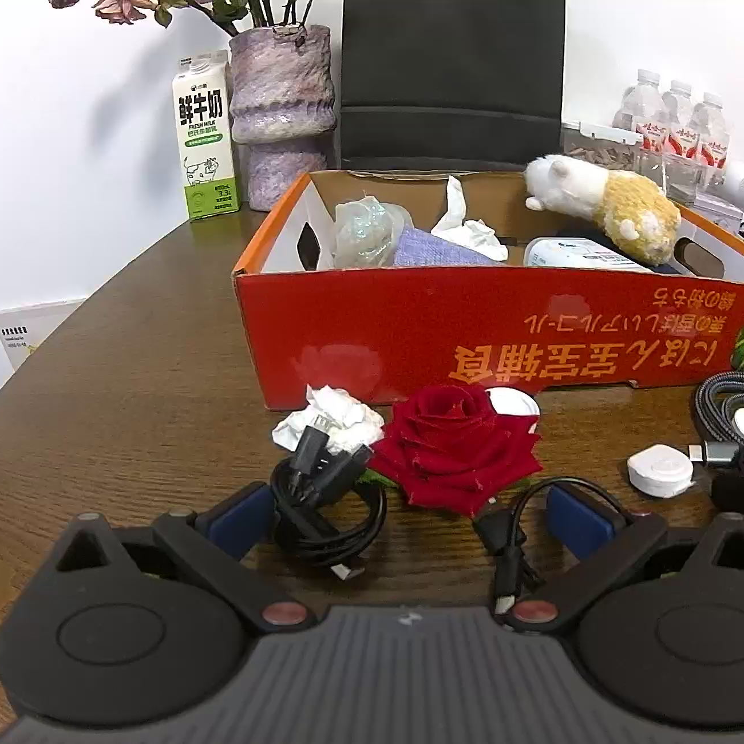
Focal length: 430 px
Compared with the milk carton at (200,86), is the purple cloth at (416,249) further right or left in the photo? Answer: Right.
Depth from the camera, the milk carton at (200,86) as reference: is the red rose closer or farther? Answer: Closer.
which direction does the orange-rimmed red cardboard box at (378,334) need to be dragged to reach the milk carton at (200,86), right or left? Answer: Left.
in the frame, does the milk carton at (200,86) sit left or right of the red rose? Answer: Left.
